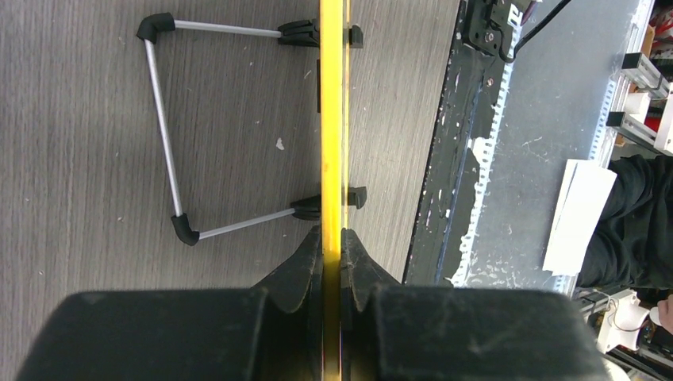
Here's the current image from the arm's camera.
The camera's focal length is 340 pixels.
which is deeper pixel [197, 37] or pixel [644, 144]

Pixel [644, 144].

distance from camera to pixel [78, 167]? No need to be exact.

About 22 cm.

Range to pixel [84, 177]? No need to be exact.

About 22 cm.

